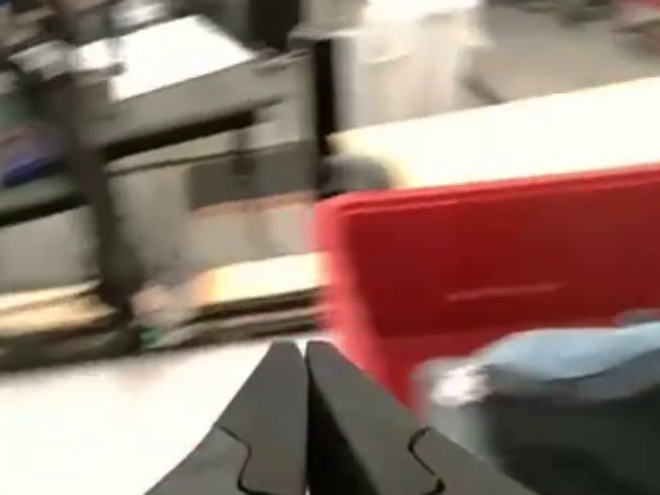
> Which one is deeper in the image, the spot at (605,205) or the spot at (22,309)?
spot at (22,309)
> Estimate the distance between the camera and the spot at (36,336). Use millimeters. Digits only.
865
> what is distance of the spot at (229,422) to the camera
Use millimeters. Digits only.
74
> Compute the depth of the spot at (303,388) in camera coordinates. Use millimeters. Digits only.
86
> Can you measure the spot at (352,490) to the spot at (36,336) in millimeters? Digits only.
903
> Looking at this photo, what's the depth of the spot at (28,68) in millimeters? Digits only.
648
